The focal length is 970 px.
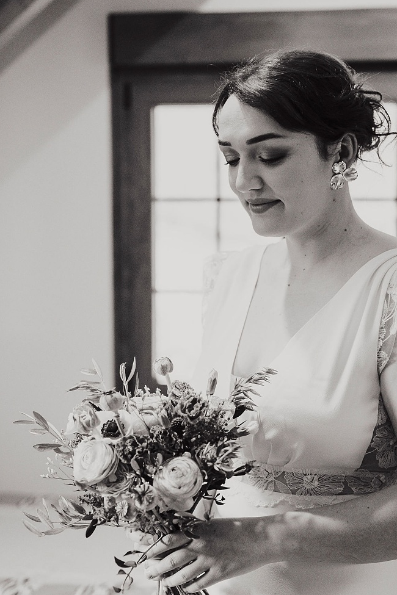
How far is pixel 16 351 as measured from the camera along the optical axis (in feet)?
12.0

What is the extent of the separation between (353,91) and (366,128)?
2.2 inches

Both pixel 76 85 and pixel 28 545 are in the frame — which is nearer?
pixel 28 545

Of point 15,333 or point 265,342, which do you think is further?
point 15,333

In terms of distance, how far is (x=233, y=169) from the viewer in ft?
4.73

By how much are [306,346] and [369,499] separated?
0.23 m

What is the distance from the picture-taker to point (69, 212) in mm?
3599

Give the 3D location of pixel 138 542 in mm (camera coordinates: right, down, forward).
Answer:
(-84, 341, 1331)

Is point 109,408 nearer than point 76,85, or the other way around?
point 109,408

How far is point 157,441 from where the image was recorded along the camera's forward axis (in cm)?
126

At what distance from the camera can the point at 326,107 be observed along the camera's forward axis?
4.52 feet

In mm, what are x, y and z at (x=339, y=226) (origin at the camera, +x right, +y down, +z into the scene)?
(212, -105, 1462)

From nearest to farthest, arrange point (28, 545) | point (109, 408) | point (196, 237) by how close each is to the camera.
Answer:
point (109, 408), point (28, 545), point (196, 237)

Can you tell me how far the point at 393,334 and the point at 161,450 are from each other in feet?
1.13

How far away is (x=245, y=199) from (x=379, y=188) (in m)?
2.09

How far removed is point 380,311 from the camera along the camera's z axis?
1320mm

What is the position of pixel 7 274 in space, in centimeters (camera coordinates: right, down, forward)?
(-71, -9, 366)

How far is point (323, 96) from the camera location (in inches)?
54.1

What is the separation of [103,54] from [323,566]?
8.36ft

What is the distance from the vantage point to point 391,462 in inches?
54.5

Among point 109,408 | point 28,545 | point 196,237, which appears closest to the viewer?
point 109,408

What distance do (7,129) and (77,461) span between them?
2.57m

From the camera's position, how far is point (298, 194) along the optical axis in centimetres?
139
